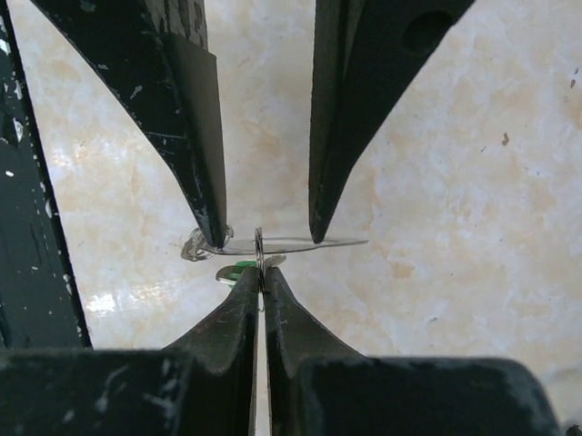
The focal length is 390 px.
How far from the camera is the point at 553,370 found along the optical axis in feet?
1.28

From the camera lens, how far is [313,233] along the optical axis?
0.13 metres

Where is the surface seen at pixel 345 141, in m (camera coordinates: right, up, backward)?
(0.012, 0.017, -0.089)

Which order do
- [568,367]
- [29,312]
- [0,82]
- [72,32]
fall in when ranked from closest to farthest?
[72,32], [0,82], [29,312], [568,367]

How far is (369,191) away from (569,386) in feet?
0.94

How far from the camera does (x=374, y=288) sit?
1.157ft

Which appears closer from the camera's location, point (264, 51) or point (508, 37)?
point (264, 51)

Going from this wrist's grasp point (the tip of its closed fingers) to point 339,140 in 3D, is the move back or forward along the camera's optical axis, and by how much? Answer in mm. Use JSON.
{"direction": "back", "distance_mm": 60}

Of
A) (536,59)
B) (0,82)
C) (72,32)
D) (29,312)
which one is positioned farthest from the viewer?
(536,59)

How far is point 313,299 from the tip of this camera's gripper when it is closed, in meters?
0.21

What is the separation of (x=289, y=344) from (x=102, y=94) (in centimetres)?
29.4

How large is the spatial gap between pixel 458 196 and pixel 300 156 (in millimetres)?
144

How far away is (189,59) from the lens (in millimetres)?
85

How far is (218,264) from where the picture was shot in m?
0.33

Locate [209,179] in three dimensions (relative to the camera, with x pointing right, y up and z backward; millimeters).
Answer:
(-22, 10, -105)

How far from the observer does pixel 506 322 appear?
37.4 centimetres

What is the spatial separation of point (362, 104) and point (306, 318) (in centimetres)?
5.0

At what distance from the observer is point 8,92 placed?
29.0 cm

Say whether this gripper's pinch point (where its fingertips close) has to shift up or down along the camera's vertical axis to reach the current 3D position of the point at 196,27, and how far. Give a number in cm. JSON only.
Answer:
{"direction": "up", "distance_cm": 6.7}

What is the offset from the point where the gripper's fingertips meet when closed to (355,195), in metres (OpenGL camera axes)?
(0.065, 0.040, -0.189)

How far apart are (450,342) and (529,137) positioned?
0.646 ft

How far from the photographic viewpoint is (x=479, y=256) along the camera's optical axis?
1.183 feet

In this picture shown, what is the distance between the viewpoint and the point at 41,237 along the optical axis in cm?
30.9

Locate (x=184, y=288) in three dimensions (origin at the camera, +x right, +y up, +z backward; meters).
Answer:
(-0.091, -0.060, -0.332)

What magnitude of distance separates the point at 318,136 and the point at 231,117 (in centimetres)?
23.1

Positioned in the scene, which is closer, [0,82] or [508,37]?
[0,82]

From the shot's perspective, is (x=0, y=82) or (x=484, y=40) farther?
(x=484, y=40)
